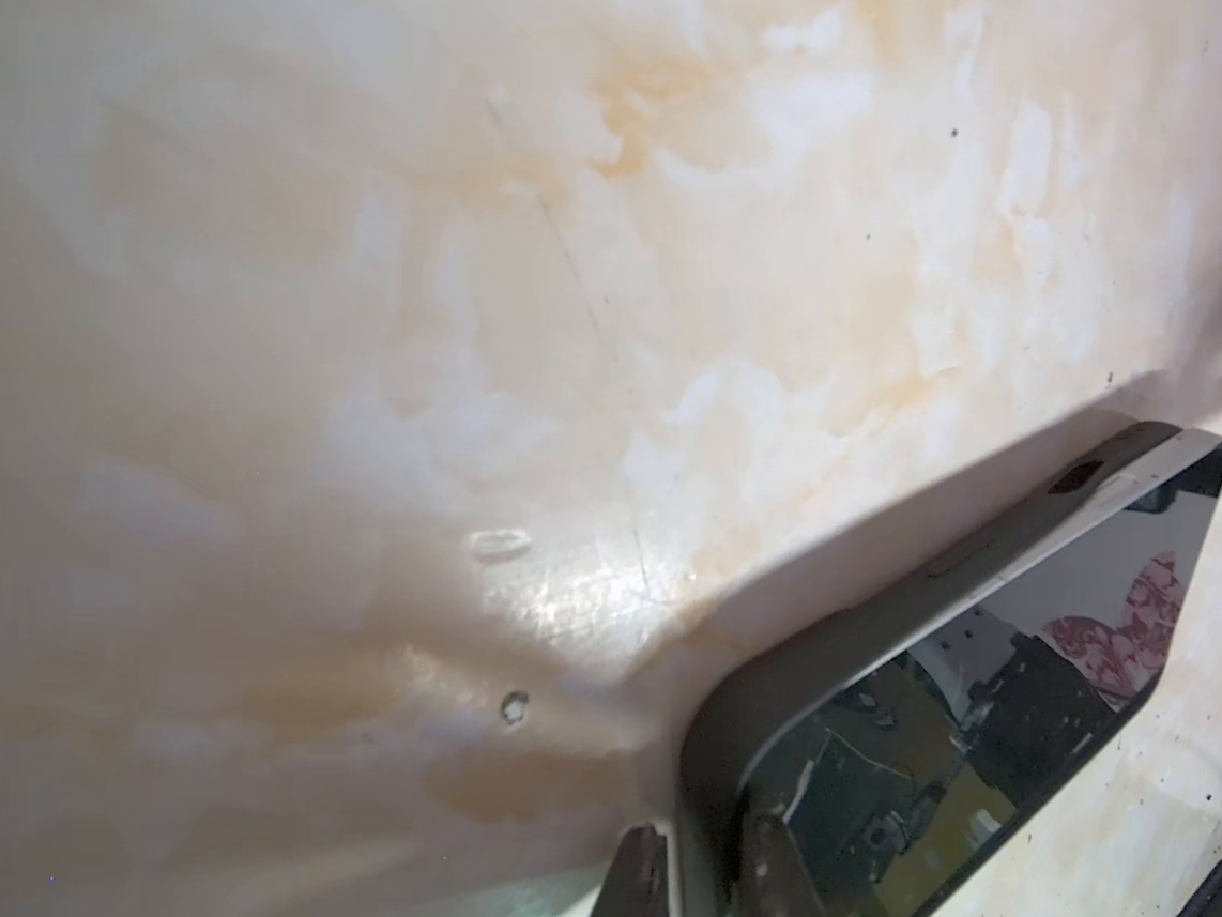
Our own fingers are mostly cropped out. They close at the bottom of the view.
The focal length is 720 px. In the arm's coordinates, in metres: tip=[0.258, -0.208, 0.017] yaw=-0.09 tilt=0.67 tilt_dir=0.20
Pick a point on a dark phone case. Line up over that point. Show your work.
Dark phone case: at (709, 829)
Spot straight below the gripper: (693, 876)
Offset right in the picture ~ 0.002 m
Offset up in the picture ~ 0.006 m
Picture right, in the arm's axes = (cos(yaw), sin(yaw)) = (cos(-0.09), sin(-0.09)) = (0.996, -0.090)
Picture up, in the arm's axes = (-sin(yaw), cos(yaw)) = (0.090, 0.996)
Move = offset right * picture right + offset up * picture up = 0.002 * (0.996, -0.090) + 0.006 * (0.090, 0.996) = (0.003, 0.006) m
Target = tip + move = (0.258, -0.208) + (0.003, 0.006) = (0.261, -0.202) m
Distance to move = sqrt(0.003**2 + 0.006**2) = 0.007 m
Lined up to begin with (within 0.02 m)? 0.007 < 0.02, so yes
